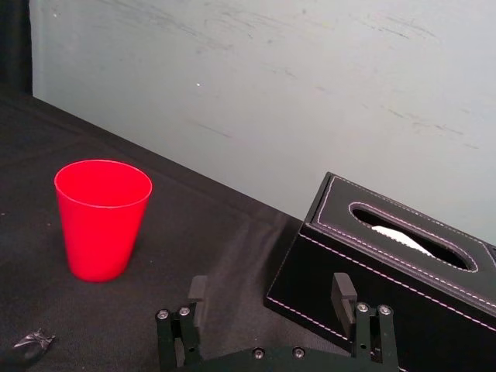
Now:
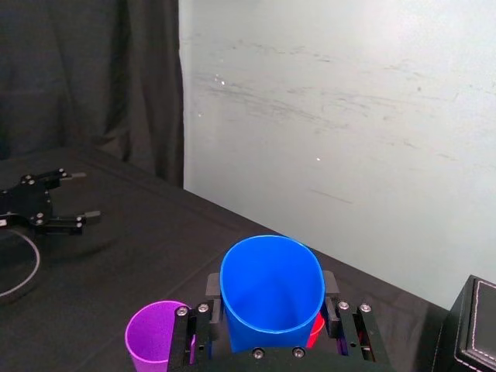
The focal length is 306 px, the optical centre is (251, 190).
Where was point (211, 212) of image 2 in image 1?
[45, 113]
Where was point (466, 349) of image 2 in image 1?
[310, 222]
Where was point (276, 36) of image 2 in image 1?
out of view
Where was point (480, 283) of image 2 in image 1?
[335, 177]
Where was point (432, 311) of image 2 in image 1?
[291, 222]
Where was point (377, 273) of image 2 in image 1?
hidden
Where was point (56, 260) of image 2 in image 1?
out of view
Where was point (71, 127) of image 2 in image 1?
out of view
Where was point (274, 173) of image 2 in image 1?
[149, 98]
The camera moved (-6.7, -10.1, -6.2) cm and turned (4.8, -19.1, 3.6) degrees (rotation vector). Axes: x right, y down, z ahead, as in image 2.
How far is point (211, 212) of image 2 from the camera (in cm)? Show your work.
Same point in image 1: (45, 113)
Lens distortion: small
With the camera's turn undone = (45, 113) rotated by (-4.8, 19.1, -3.6) degrees = (169, 157)
Disparity in y = 157 - 212 = -55 px
Pixels from centre = 157 - 190 = -33 px
Depth = (focal length * move down - pixels from centre * move ahead) / disparity = (306 * (-10.1) - (-33) * (-6.2)) / (-55) = (-3090.6 - 204.6) / (-55) = -3295.2 / (-55) = 59.9 cm
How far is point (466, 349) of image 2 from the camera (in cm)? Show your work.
Same point in image 1: (310, 222)
Lens distortion: small
With the camera's turn undone = (310, 222) rotated by (-4.8, 19.1, -3.6) degrees = (433, 247)
Disparity in y = 247 - 349 = -102 px
Pixels from centre = 247 - 190 = 57 px
Depth = (focal length * move down - pixels from centre * move ahead) / disparity = (306 * (-10.1) - 57 * (-6.2)) / (-102) = (-3090.6 - (-353.4)) / (-102) = -2737.2 / (-102) = 26.8 cm
